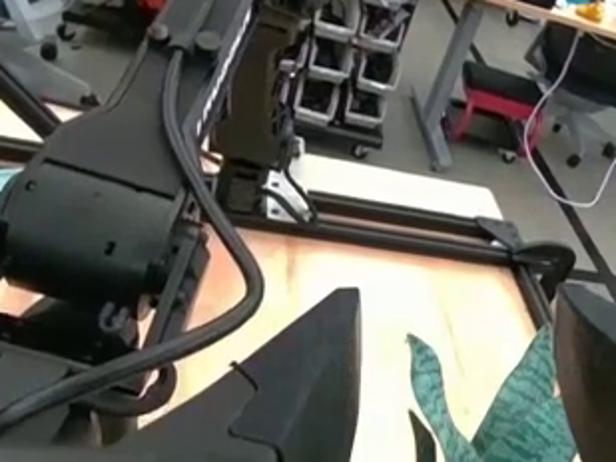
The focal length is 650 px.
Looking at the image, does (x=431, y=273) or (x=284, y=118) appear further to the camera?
(x=431, y=273)

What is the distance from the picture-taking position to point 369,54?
8.262 feet

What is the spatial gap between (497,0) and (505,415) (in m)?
2.19

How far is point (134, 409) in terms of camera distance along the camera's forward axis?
11.13 inches

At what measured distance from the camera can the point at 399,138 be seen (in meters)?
2.83

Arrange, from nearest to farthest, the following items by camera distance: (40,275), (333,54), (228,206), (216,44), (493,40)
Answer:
(40,275), (216,44), (228,206), (333,54), (493,40)

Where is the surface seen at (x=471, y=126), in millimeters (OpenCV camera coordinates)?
(788, -503, 2998)

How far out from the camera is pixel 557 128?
3.37 metres

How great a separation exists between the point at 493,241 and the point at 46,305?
0.67 m

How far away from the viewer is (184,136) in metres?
0.29

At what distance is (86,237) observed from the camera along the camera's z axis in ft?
0.85

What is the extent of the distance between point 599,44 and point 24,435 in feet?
10.09

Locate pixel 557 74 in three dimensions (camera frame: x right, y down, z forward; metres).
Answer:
(1.173, -0.737, 2.872)

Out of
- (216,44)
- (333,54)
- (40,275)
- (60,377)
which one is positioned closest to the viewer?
(60,377)

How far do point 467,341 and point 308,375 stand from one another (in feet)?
2.20

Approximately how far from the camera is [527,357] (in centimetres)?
42.3

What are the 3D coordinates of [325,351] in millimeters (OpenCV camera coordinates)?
(2, 15, 80)

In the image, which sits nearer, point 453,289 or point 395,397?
point 395,397

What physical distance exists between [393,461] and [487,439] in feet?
0.64

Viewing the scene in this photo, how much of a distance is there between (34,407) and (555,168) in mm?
3130

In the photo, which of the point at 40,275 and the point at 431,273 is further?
the point at 431,273

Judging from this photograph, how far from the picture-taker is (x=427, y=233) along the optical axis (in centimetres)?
83.3

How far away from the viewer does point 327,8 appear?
2397mm
